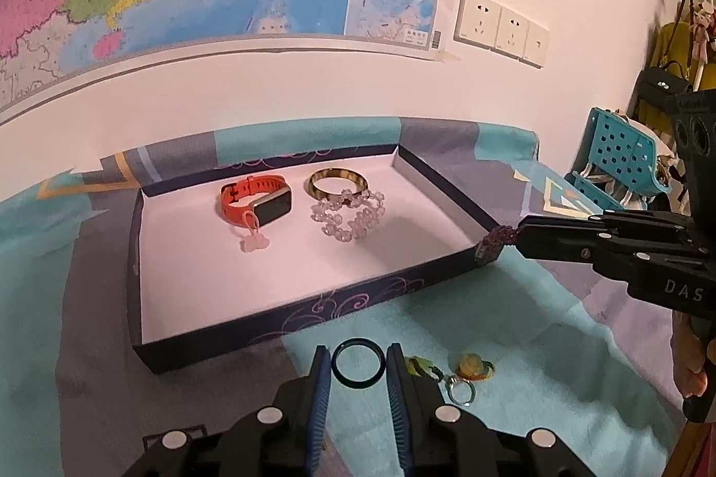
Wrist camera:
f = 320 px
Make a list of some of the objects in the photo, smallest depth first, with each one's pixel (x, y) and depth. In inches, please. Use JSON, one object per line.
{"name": "white shallow box", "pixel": [194, 296], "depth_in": 8.0}
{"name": "red smart band", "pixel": [277, 203], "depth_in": 10.3}
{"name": "gold bangle bracelet", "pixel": [360, 182], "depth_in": 12.9}
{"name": "white wall socket", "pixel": [511, 40], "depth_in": 15.2}
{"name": "white wall socket", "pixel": [537, 38], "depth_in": 15.7}

